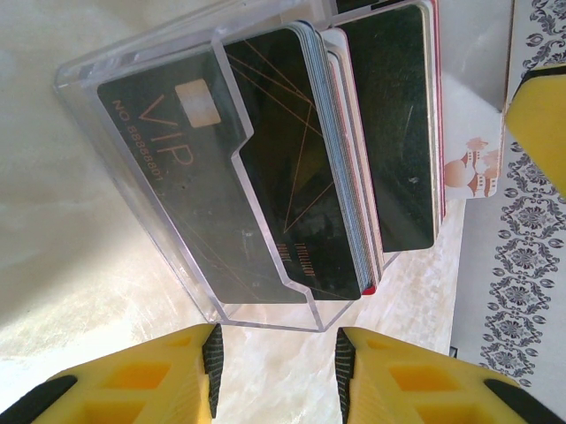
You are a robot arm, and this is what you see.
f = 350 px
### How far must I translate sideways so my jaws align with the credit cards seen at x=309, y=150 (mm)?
Right: 7 millimetres.

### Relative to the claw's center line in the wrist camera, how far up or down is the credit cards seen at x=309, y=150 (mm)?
Up: 49 millimetres.

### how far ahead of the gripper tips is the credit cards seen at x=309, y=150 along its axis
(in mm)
About 14 millimetres.

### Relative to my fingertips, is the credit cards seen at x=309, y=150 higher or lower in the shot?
Higher.

